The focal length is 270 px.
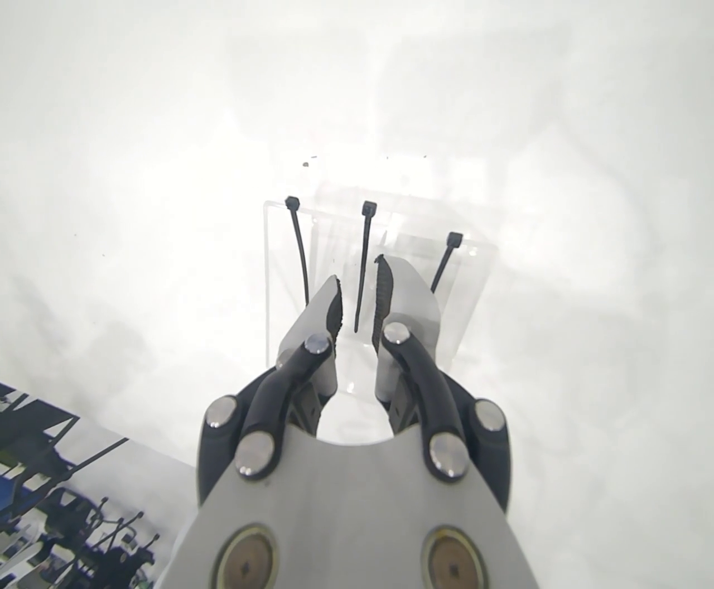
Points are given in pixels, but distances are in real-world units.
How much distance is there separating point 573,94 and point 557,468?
0.681 ft

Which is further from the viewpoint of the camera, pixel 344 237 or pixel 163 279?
pixel 163 279

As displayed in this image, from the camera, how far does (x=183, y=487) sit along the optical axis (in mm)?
2263

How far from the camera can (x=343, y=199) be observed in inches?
5.17

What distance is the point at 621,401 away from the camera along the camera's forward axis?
5.30 inches

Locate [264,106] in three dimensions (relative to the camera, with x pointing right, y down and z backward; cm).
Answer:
(-4.8, -8.7, -12.2)

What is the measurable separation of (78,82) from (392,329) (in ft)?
0.76

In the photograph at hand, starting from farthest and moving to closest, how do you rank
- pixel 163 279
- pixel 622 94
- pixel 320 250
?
pixel 163 279, pixel 320 250, pixel 622 94

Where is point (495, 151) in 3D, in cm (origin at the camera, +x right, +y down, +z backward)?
(5.7, -5.6, -10.7)

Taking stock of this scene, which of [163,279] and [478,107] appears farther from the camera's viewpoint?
[163,279]

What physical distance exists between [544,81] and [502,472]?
130mm

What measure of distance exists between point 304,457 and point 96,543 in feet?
17.63

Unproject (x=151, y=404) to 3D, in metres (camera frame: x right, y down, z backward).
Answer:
(-0.238, 0.138, -0.279)

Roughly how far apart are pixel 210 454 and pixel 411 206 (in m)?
0.12

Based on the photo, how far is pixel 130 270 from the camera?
0.20 metres

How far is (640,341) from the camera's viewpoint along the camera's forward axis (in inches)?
4.77

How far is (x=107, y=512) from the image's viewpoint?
11.097ft

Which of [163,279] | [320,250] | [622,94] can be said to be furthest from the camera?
[163,279]

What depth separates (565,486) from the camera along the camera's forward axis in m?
0.17

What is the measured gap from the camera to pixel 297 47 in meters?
0.11

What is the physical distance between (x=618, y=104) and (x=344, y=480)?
152 millimetres

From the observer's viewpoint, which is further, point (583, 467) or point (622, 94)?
point (583, 467)

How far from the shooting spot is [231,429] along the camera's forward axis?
0.06 metres
